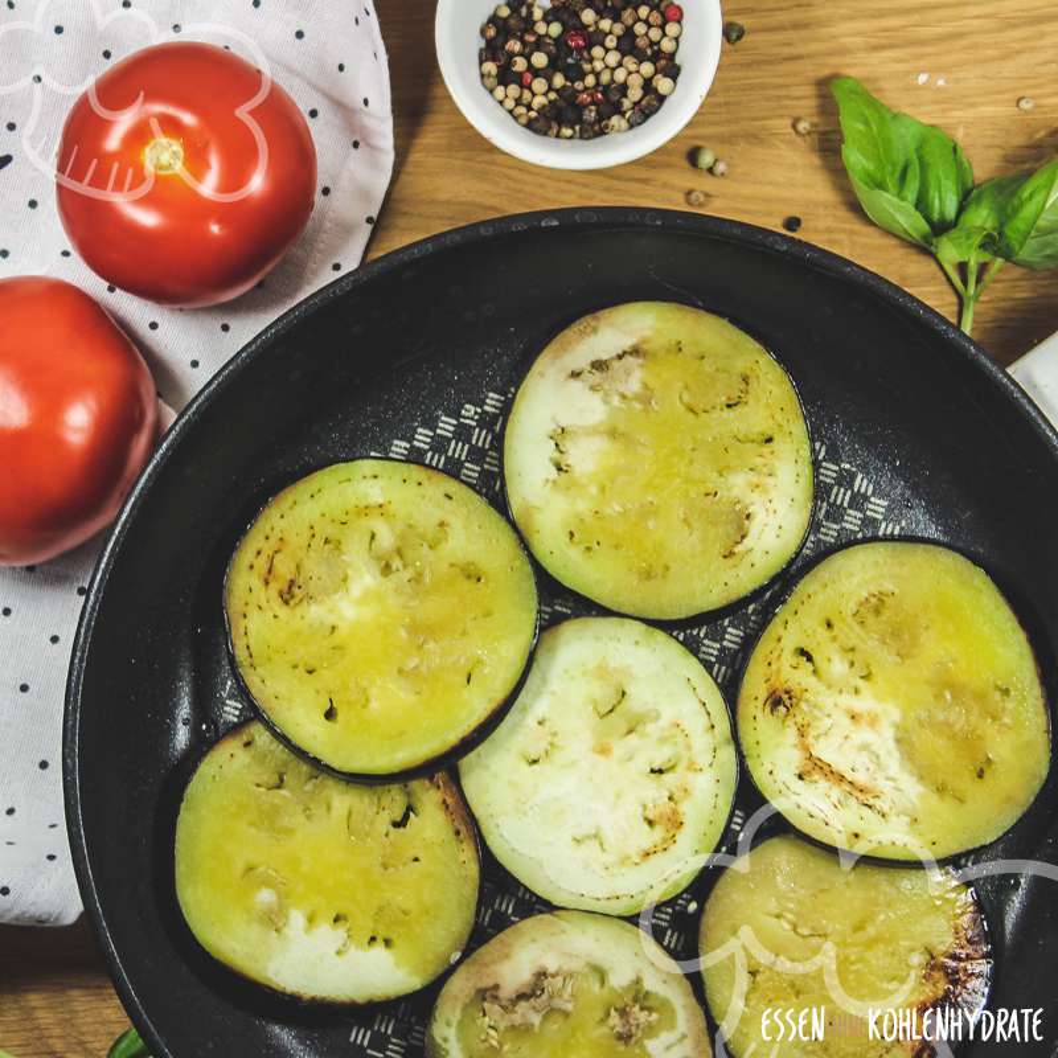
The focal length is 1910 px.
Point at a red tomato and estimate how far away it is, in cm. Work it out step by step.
Location: (184, 173)
Opposite edges: (134, 292), (234, 57)
Size in the image = sqrt((234 - 134)^2 + (292 - 57)^2) = 255 px
Real size: about 6.6 cm
Depth = focal length * real size / size in the image = 1910 * 6.6 / 255 = 49.4 cm
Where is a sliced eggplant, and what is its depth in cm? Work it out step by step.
Location: (897, 704)
Opposite edges: (833, 556), (958, 852)
Size in the image = sqrt((958 - 833)^2 + (852 - 556)^2) = 321 px
Real size: about 8.1 cm
Depth = focal length * real size / size in the image = 1910 * 8.1 / 321 = 48.2 cm
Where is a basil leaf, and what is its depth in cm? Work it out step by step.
Location: (901, 164)
Opposite edges: (833, 82), (952, 226)
Size in the image = sqrt((952 - 833)^2 + (226 - 82)^2) = 187 px
Real size: about 4.9 cm
Depth = focal length * real size / size in the image = 1910 * 4.9 / 187 = 50.0 cm
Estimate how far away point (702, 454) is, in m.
0.483
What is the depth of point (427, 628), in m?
0.474
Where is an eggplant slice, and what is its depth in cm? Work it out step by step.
Location: (657, 460)
Opposite edges: (565, 331), (753, 590)
Size in the image = sqrt((753 - 565)^2 + (590 - 331)^2) = 320 px
Real size: about 8.1 cm
Depth = focal length * real size / size in the image = 1910 * 8.1 / 320 = 48.3 cm
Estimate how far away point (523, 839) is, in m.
0.484
